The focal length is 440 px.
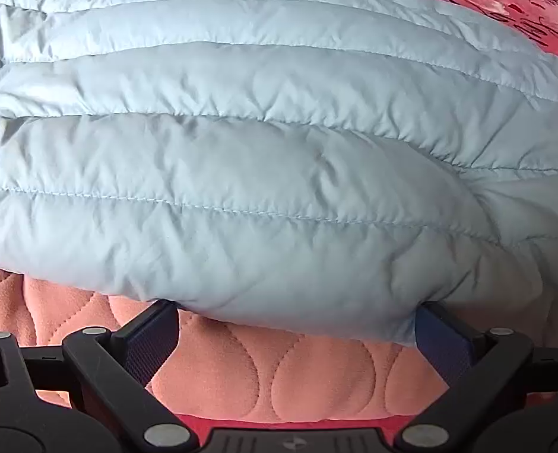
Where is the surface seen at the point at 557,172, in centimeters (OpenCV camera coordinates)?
(13.8, -2.5, 18.8)

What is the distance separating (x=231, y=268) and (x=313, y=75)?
0.092 meters

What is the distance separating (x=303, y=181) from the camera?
162mm

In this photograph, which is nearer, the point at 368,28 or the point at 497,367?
the point at 497,367

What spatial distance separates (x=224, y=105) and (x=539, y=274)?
0.507 ft

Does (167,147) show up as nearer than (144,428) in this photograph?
No

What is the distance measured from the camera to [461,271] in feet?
0.527

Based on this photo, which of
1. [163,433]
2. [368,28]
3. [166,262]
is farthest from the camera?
[368,28]

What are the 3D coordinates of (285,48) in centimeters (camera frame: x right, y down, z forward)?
(0.2, -8.3, 19.5)

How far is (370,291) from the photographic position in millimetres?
158

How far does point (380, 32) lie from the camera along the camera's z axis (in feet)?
0.670

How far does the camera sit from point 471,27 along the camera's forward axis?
0.805 ft

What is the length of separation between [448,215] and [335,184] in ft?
0.155

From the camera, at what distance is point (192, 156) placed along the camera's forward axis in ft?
0.541

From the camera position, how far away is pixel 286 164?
0.165m

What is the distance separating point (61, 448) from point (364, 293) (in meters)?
0.121

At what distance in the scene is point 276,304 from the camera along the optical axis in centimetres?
15.9

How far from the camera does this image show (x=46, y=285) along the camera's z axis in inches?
7.55

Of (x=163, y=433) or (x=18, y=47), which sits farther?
(x=18, y=47)

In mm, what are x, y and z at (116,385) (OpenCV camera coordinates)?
(-31, 30, 76)

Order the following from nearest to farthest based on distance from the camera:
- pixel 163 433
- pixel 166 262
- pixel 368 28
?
pixel 163 433 < pixel 166 262 < pixel 368 28

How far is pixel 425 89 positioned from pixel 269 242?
0.346ft

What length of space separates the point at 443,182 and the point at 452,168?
0.88 inches
